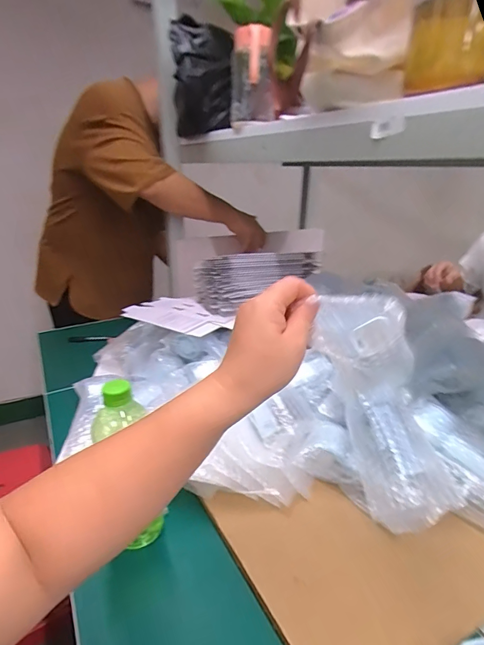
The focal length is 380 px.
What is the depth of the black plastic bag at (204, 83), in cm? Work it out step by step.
Edge pixels: (190, 15), (190, 137)
Physical span ≈ 23.9 cm
Span in pixels = 137 - 15 = 122 px
Distance = focal length · physical span / span in pixels = 380 · 23.9 / 122 = 74.4 cm
